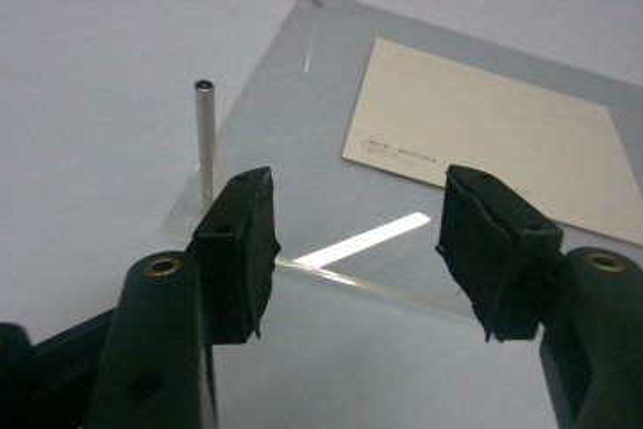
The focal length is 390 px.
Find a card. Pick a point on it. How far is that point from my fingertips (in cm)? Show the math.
Where the fingertips would meet: at (351, 197), depth ≈ 10.8 cm
Card: at (492, 134), depth ≈ 24.9 cm
Forward = object depth - fingertip depth = 24.9 - 10.8 = 14.1 cm
Right of the fingertips ≈ 9.7 cm
Down from the fingertips ≈ -4.7 cm
Distance = √(forward² + right² + down²) = √(14.1² + 9.7² + (-4.7)²) = 17.7 cm
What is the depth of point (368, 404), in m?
0.14
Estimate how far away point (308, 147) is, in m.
0.21
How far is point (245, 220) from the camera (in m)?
0.08
